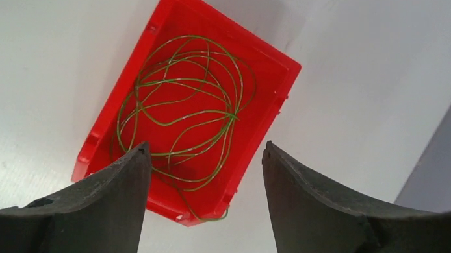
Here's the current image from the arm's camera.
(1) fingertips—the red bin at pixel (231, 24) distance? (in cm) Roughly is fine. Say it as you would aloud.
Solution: ten centimetres
